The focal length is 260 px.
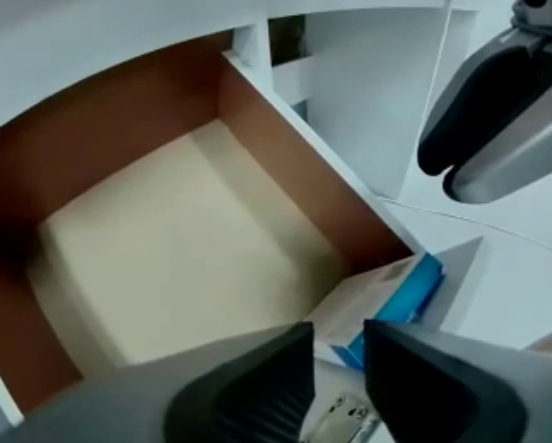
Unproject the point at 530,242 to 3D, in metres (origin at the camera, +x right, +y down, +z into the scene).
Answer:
(0.928, 0.098, 0.673)

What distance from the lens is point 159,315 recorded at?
23.6cm

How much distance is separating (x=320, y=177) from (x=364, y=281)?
10.1cm

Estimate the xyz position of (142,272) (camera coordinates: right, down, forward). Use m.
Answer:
(-0.130, 0.050, 0.246)

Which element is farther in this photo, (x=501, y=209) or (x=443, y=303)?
(x=501, y=209)

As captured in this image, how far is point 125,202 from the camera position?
10.43 inches

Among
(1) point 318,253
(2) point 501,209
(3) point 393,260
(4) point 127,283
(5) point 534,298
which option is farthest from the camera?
(2) point 501,209

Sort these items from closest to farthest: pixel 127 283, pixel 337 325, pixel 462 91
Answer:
pixel 462 91 → pixel 337 325 → pixel 127 283

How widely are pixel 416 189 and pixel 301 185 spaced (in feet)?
2.49

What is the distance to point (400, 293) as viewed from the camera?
146mm

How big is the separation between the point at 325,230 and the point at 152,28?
0.24 m

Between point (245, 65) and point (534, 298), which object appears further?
point (534, 298)

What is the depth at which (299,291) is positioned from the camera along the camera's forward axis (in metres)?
0.27

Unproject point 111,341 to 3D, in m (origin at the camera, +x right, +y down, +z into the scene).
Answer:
(-0.154, 0.110, 0.219)

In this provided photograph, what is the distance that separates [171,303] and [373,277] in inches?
7.31

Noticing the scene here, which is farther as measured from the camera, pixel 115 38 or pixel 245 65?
pixel 245 65

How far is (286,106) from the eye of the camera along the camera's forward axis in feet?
0.73

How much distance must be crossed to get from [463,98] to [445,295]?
125mm

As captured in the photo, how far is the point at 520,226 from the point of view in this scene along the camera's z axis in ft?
2.31

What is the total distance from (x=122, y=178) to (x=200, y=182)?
8.8 cm

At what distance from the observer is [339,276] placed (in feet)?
0.92

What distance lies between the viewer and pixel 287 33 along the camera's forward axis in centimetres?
71.5

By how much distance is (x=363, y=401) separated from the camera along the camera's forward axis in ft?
0.37
